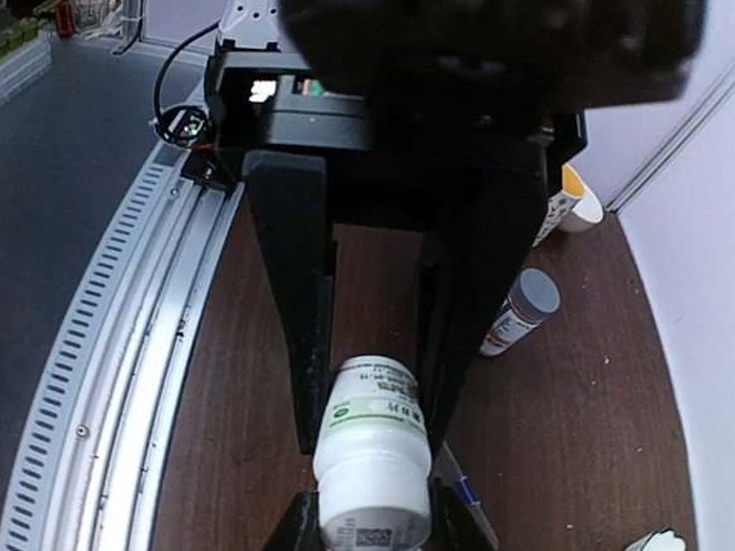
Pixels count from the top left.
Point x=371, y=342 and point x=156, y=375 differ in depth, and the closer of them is point x=156, y=375.
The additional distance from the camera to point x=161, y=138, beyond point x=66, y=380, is 17.8 centimetres.
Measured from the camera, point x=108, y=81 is 50.3 centimetres away.
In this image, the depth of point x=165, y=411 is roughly 31.7 centimetres.
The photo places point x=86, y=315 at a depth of 33.2 centimetres.
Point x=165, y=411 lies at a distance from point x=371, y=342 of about 21.1 centimetres.
